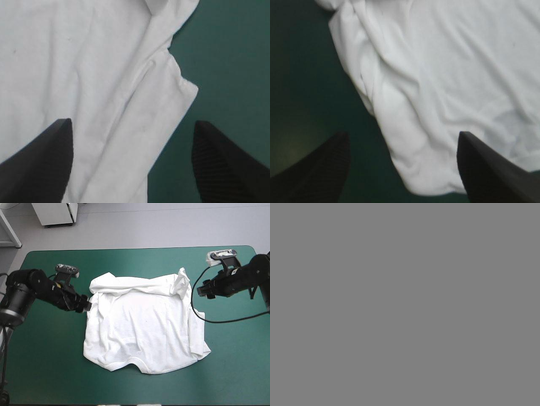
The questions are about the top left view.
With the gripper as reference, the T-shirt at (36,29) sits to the left.
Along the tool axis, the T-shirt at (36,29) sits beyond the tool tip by 257 mm.
